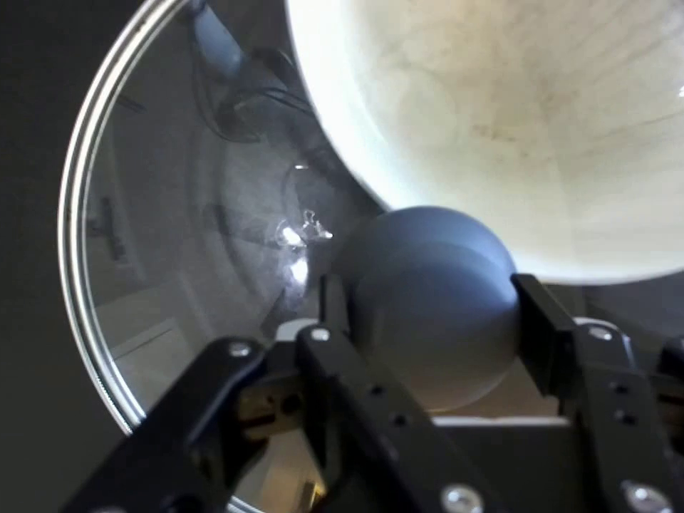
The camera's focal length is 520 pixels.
**Question:** What's the distance between the point at x=432, y=449 and the knob @ x=435, y=306?
**Answer:** 0.076 m

**Question:** What's the spatial distance between the point at x=516, y=297 and the point at x=432, y=307?
**Answer:** 0.025 m

**Question:** Next: depth of the point at x=417, y=317 minus depth of the point at x=386, y=408.
**Answer:** 0.062 m

